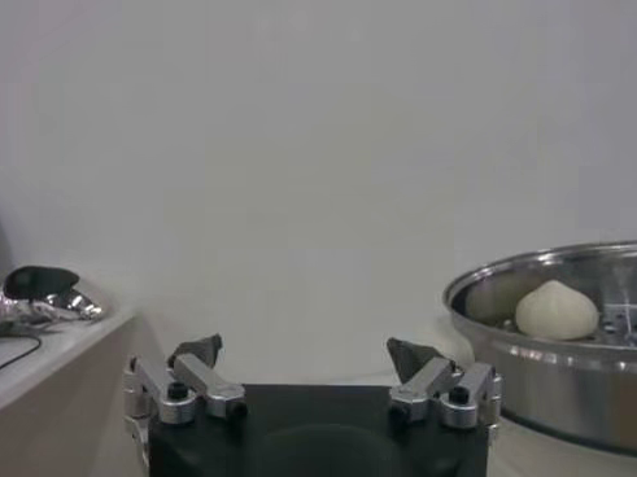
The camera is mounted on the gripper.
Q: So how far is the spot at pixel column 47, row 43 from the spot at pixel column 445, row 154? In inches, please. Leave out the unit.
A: 27.7
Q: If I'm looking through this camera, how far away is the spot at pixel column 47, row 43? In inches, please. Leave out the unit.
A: 27.9
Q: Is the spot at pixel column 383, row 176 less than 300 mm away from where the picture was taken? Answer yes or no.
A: No
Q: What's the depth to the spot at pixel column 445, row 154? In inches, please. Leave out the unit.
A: 28.0
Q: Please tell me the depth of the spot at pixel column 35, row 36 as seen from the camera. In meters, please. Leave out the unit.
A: 0.707
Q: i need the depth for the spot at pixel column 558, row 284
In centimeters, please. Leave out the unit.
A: 46.8
